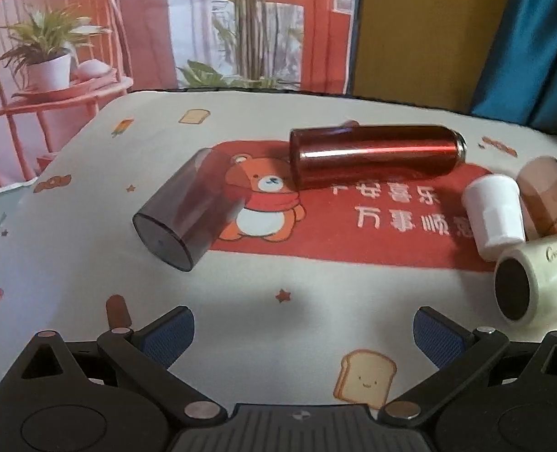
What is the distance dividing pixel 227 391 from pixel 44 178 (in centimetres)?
38.6

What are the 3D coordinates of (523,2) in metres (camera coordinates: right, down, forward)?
(0.355, -0.336, 0.322)

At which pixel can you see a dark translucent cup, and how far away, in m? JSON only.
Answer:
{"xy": [190, 209], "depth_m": 0.269}

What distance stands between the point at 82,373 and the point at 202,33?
2.380ft

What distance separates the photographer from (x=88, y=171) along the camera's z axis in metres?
0.395

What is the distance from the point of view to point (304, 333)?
25.0 centimetres

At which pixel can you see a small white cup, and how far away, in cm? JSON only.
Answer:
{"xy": [493, 212], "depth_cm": 26.9}

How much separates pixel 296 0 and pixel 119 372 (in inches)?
27.88

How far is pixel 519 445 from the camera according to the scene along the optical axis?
3.9 centimetres

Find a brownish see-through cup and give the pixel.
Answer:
(553,198)

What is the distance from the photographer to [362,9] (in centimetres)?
58.0

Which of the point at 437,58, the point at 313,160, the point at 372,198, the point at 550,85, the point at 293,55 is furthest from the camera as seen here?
the point at 293,55

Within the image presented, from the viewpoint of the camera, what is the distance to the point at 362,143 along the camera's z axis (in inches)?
12.93

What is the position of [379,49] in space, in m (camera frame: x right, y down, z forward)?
(0.201, -0.361, 0.608)

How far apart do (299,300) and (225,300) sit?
0.196ft

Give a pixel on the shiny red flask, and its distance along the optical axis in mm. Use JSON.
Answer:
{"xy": [377, 157], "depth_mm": 332}

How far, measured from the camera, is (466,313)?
254mm

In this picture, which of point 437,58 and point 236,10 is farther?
point 236,10

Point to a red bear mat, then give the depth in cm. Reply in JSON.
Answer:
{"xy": [354, 217], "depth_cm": 33.3}

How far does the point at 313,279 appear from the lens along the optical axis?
0.284 metres

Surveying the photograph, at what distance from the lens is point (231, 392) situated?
218 millimetres

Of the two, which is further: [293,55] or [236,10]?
[293,55]
